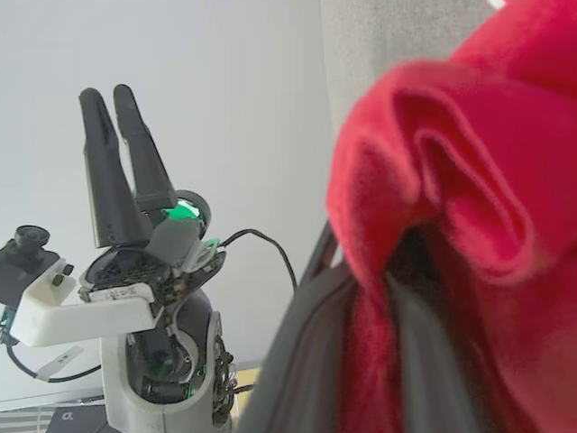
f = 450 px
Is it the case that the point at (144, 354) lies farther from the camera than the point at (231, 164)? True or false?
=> False.
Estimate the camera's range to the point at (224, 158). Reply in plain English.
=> Its depth is about 74 cm.
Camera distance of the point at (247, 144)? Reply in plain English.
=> Estimated at 74 cm.
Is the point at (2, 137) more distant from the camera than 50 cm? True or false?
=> True.
